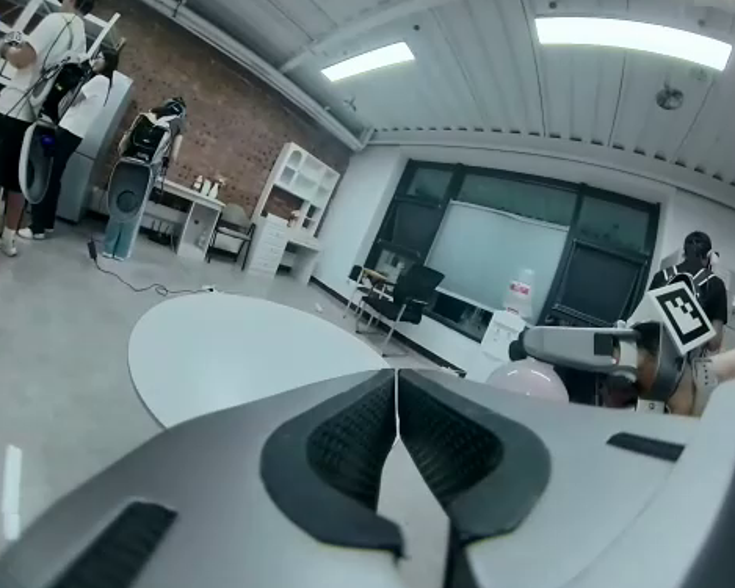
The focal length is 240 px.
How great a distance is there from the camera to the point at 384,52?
4.628 ft

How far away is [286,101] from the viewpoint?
9.224ft

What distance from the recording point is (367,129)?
3.584m

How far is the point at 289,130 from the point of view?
3.085m

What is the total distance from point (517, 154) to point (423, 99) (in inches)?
53.75

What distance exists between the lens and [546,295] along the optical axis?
7.439 feet

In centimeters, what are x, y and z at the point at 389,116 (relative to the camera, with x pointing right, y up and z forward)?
(28.2, 268.9, 298.8)

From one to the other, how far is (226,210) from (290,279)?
140.0cm

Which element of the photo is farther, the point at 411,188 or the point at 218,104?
the point at 411,188

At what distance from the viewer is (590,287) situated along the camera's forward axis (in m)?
1.971

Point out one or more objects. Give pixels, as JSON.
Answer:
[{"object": "bottle", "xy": [533, 384]}]

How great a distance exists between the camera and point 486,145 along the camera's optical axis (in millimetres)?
2364

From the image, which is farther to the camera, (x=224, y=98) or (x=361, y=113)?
(x=361, y=113)

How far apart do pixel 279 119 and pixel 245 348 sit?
3.807m

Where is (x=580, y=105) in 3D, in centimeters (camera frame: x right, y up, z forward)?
(196.1, 169.0, 124.2)

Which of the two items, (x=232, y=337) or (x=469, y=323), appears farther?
(x=469, y=323)

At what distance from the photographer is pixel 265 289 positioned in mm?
2811

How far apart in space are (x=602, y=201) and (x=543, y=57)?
1839 mm
